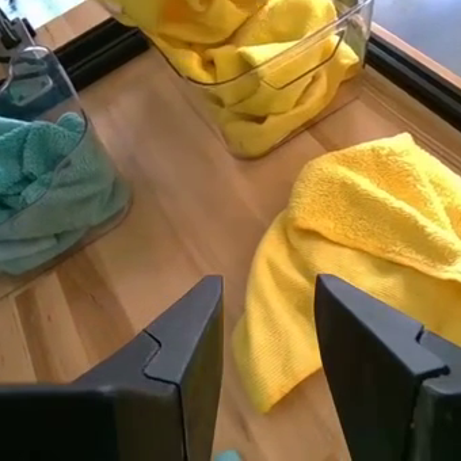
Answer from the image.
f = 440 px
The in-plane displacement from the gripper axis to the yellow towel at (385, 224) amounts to 10 cm to the right and 6 cm down.
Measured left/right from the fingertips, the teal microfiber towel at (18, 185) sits 19 cm to the left.
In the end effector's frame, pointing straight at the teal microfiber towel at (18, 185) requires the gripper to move down.
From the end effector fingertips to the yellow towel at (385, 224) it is 23 cm.
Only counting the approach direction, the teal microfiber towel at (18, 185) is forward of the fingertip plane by 25 cm.
